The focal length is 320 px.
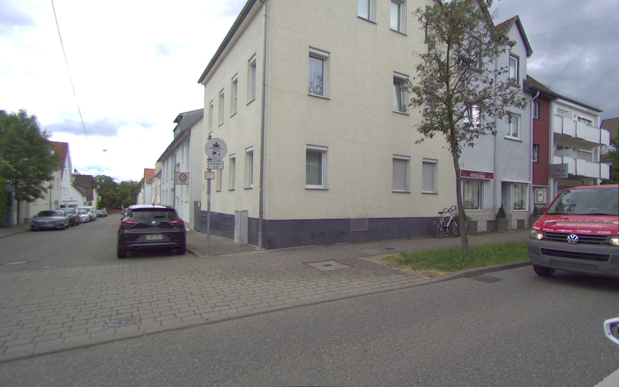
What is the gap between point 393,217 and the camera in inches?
472

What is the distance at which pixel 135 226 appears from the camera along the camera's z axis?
831 cm

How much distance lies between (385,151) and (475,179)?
6875 mm

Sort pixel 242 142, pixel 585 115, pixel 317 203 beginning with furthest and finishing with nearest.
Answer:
pixel 585 115, pixel 242 142, pixel 317 203

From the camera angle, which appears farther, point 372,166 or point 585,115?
point 585,115

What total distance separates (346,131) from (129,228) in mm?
7078

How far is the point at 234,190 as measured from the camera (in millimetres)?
11982

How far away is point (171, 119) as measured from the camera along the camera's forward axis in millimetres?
26486

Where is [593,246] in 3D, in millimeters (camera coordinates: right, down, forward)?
(5239, 907, 5914)

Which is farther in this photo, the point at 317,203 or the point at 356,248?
the point at 317,203

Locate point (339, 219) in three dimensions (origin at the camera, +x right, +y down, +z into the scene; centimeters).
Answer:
(93, 76, 1063)

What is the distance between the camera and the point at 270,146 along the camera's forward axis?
30.9 feet

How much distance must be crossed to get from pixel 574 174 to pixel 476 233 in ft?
66.2

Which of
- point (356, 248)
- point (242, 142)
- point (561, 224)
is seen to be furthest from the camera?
point (242, 142)

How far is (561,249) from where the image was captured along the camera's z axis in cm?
640

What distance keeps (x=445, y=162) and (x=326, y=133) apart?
6.11m

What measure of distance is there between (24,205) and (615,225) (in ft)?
130

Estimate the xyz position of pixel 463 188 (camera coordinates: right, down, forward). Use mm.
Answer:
(7204, -349, 15118)

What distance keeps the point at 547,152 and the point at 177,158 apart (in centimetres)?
2710

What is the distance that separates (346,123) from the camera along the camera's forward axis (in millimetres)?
10851

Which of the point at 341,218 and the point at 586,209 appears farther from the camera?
the point at 341,218

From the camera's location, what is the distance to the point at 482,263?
7.25 meters

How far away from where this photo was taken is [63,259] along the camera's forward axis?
8.14 metres
